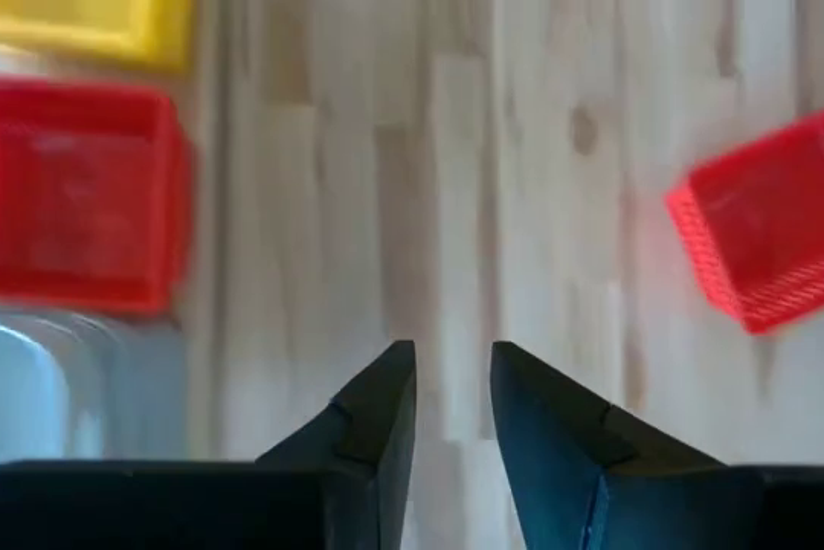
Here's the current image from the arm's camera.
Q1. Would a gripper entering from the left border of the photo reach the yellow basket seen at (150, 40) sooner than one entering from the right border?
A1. Yes

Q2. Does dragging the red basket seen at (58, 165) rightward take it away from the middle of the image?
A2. No

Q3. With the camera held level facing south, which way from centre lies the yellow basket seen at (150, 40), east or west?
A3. East

